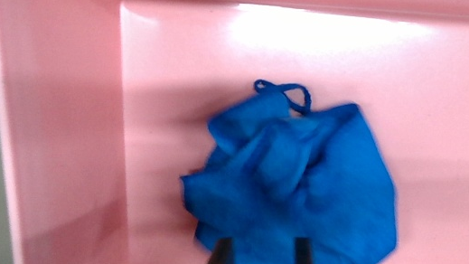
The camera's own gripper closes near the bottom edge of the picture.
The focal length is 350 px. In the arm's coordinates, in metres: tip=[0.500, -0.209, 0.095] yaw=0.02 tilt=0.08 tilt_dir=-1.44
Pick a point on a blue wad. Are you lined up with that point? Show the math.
Blue wad: pixel (297, 183)
Where the gripper would land: (267, 195)
Gap right in the image ≈ 0.020 m
Gap up in the image ≈ 0.009 m
Image right, in the arm's axes = (cos(yaw), sin(yaw)) = (cos(0.02), sin(0.02)) = (1.000, 0.020)
Image up, in the arm's axes = (-sin(yaw), cos(yaw)) = (-0.020, 1.000)
Move = gap right · image right + gap up · image up = 0.020 · (1.000, 0.020) + 0.009 · (-0.020, 1.000) = (0.020, 0.009) m
Target = tip + move = (0.500, -0.209) + (0.020, 0.009) = (0.520, -0.200) m
Distance to move = √(0.020² + 0.009²) = 0.022 m
Lined up (within 0.02 m)? 0.022 ≥ 0.02, so no
